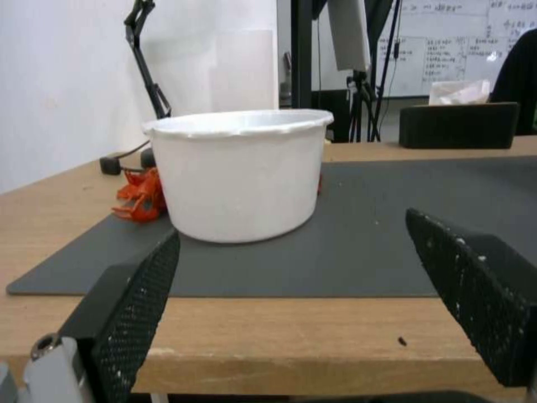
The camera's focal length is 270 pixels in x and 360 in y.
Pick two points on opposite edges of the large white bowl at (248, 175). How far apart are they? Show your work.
Physical size ~ 17.0 cm
Edges: (161, 181), (318, 172)
Size in the image = sqrt((318 - 161)**2 + (181 - 172)**2) = 157 px
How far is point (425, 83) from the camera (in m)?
2.41
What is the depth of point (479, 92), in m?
0.65
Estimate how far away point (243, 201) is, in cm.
26.3
